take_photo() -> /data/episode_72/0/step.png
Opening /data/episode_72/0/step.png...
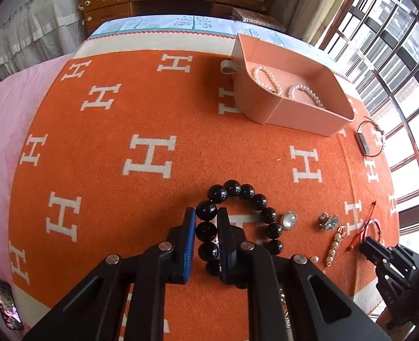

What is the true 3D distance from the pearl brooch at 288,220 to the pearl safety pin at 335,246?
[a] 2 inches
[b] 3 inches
b
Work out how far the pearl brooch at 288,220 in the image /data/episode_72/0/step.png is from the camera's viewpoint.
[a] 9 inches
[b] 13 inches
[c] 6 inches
c
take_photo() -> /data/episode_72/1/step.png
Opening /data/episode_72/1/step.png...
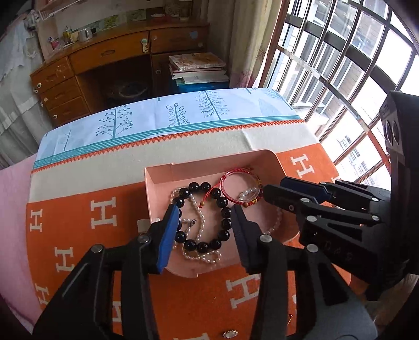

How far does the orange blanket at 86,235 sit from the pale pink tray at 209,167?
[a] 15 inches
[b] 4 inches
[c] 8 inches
c
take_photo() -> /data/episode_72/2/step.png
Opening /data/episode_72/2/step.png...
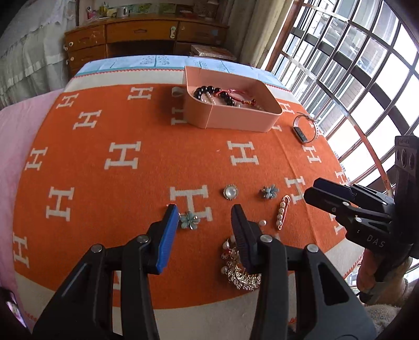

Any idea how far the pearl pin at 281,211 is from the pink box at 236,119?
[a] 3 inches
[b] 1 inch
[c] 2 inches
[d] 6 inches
d
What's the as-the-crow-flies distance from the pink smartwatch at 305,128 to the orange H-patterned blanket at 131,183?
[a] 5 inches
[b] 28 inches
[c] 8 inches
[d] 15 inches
d
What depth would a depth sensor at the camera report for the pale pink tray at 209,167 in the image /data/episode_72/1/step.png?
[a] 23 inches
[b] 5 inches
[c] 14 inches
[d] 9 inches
d
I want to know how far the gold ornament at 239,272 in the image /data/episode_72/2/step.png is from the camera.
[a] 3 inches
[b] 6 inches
b
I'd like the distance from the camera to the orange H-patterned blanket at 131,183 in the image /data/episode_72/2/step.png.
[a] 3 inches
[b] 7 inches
b
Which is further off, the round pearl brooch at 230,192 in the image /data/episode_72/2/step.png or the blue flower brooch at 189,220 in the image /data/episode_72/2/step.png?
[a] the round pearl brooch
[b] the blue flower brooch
a
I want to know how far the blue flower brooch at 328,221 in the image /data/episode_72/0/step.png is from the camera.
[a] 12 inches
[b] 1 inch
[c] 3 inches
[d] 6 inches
d
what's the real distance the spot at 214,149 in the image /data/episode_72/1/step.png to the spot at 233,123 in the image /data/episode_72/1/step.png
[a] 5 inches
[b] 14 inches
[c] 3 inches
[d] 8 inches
c
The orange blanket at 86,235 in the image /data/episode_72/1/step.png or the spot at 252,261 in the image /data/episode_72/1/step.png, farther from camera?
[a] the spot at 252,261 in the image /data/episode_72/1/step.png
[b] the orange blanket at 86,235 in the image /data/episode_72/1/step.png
b
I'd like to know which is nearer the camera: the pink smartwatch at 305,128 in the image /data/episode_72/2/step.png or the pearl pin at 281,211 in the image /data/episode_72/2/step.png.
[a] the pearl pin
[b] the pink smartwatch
a
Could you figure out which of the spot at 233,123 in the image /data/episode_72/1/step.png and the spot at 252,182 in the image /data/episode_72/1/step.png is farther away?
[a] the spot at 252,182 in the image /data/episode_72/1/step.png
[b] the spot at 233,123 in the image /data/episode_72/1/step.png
b
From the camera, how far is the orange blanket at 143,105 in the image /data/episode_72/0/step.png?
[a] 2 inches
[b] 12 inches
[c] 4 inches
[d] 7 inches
d
